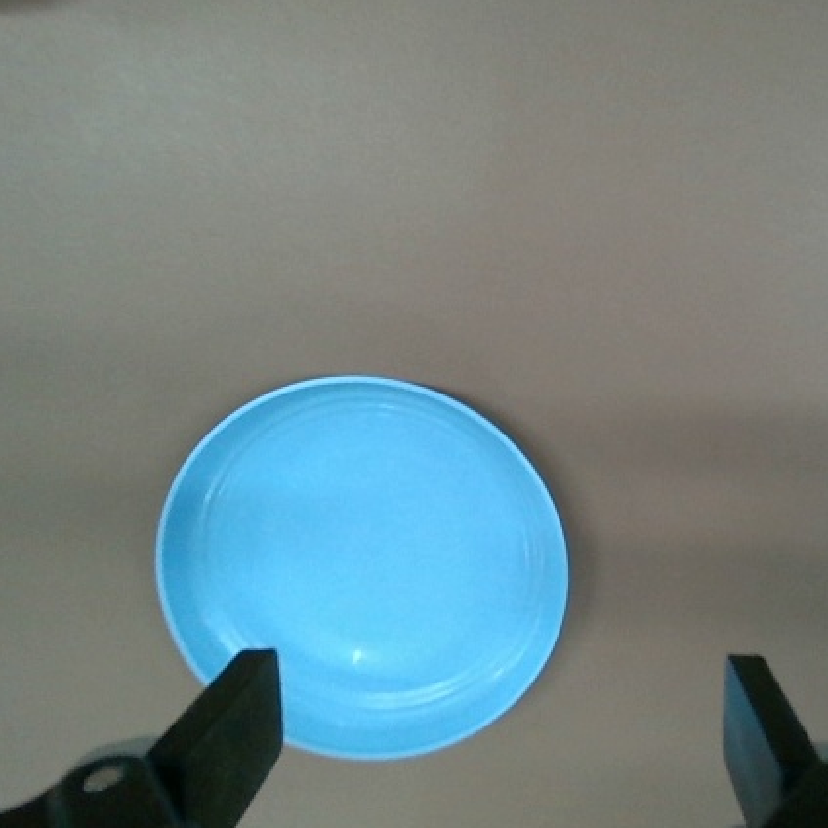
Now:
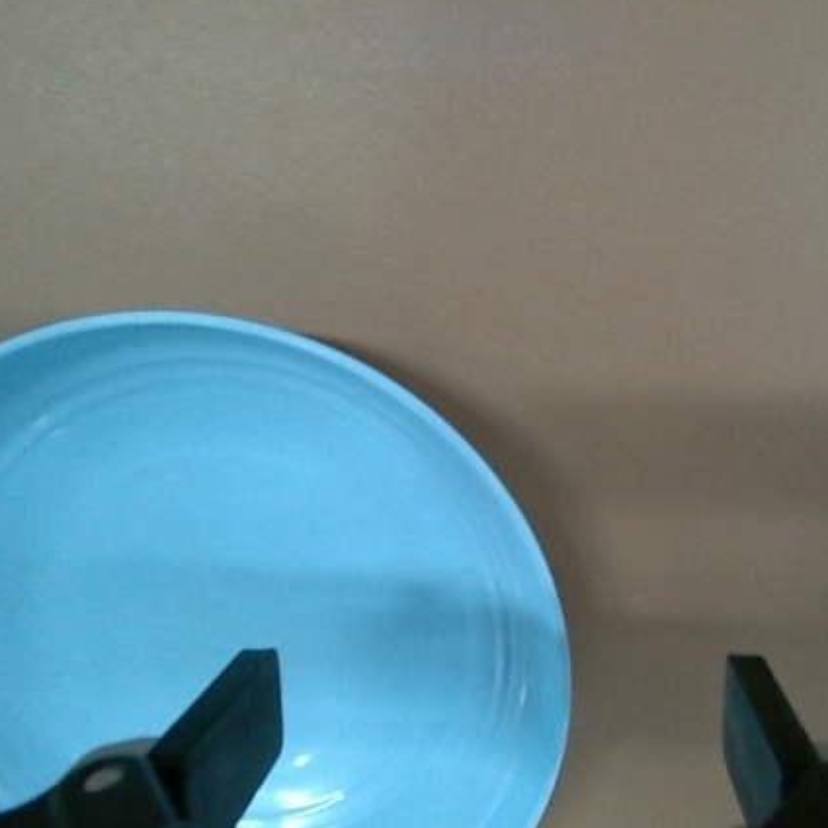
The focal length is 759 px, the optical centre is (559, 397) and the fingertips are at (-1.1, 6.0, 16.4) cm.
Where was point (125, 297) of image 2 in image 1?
[315, 367]
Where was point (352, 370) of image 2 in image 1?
[445, 402]
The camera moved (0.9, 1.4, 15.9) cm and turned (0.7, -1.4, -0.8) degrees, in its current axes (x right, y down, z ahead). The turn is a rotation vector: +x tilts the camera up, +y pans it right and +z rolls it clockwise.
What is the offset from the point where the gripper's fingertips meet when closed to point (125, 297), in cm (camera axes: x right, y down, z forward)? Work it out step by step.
In image 1: (315, 367)
Lens distortion: small
With the camera's turn undone = (315, 367) rotated by (-0.7, 1.4, 0.8) degrees = (336, 373)
Parallax in x = 336 - 125 = 211 px
Pixels from centre = 336 - 559 = -223 px
Depth = (focal length * move right - pixels from centre * move ahead) / parallax = (759 * 0.9 - (-223) * 15.9) / 211 = (683.1 - (-3545.7)) / 211 = 4228.8 / 211 = 20.0 cm
Right of the camera: about -11.6 cm
Down from the camera: about -2.7 cm
From the fingertips = (right, down, depth) - fingertips = (-11.6, -2.7, 20.0) - (-1.1, 6.0, 16.4) = (-10.5, -8.7, 3.6) cm
Between the fingers? no
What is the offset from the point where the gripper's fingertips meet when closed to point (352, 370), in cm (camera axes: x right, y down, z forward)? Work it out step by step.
In image 1: (445, 402)
Lens distortion: small
With the camera's turn undone = (445, 402) rotated by (-0.7, 1.4, 0.8) degrees = (464, 410)
Parallax in x = 464 - 352 = 112 px
Pixels from centre = 464 - 559 = -95 px
Depth = (focal length * move right - pixels from centre * move ahead) / parallax = (759 * 0.9 - (-95) * 15.9) / 112 = (683.1 - (-1510.5)) / 112 = 2193.6 / 112 = 19.6 cm
Right of the camera = (x - centre x) * depth / focal length = (352 - 559) * 19.6 / 759 = -5.3 cm
Down from the camera = (y - centre y) * depth / focal length = (370 - 397) * 19.6 / 759 = -0.7 cm
From the fingertips = (right, down, depth) - fingertips = (-5.3, -0.7, 19.6) - (-1.1, 6.0, 16.4) = (-4.2, -6.7, 3.2) cm
Between the fingers? no
